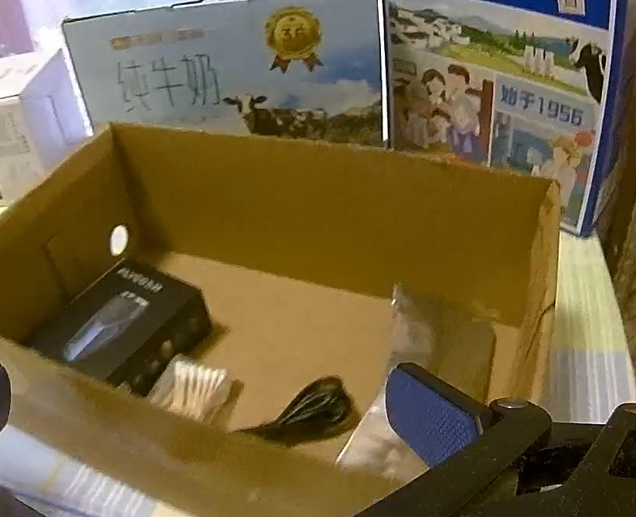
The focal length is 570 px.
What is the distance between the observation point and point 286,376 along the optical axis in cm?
39.4

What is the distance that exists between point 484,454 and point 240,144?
344 mm

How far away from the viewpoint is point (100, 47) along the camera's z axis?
1.493 ft

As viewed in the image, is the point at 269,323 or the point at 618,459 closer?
the point at 618,459

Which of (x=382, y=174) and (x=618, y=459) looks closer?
(x=618, y=459)

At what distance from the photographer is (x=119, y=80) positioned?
1.563ft

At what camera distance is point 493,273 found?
0.387 metres

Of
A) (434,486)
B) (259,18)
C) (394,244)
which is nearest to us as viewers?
(434,486)

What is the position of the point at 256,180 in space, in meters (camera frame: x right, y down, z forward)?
(-0.044, -0.056, 0.412)

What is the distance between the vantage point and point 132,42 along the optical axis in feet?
1.488

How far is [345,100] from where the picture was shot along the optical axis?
48.9 centimetres

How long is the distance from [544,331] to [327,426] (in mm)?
164

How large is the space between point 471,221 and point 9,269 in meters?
0.309

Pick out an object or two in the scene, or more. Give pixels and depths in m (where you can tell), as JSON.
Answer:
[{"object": "black shaver box", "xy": [122, 328], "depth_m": 0.372}, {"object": "open cardboard box", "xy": [323, 189], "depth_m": 0.397}, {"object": "foil packet", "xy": [420, 336], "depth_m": 0.345}, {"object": "black cable", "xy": [308, 409]}]

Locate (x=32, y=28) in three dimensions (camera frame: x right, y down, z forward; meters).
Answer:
(-0.812, -0.680, 1.444)

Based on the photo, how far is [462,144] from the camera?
52.2 centimetres

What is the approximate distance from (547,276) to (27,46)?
65.96 inches

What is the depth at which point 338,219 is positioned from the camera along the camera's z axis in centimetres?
40.8
